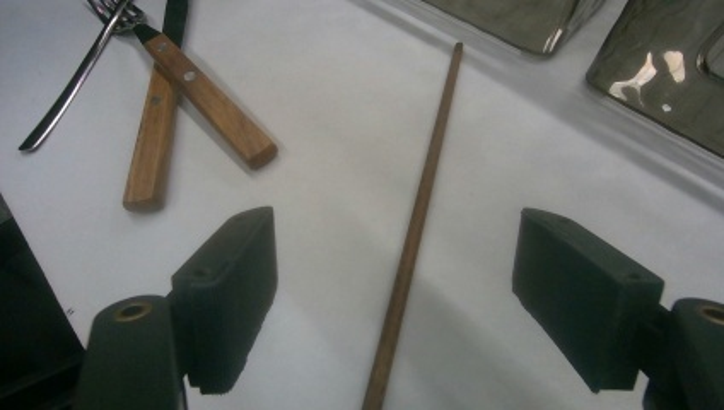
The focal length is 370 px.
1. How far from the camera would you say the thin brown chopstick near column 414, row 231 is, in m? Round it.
The thin brown chopstick near column 414, row 231 sits about 0.16 m away.
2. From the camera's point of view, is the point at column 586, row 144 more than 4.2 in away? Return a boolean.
True
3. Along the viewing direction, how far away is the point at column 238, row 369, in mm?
Around 72 mm.
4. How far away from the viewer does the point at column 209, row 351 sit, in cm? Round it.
Approximately 7 cm.
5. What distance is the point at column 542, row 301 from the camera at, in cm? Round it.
Looks like 9 cm.
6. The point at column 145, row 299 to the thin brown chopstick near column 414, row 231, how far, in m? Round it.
Looks like 0.11 m.
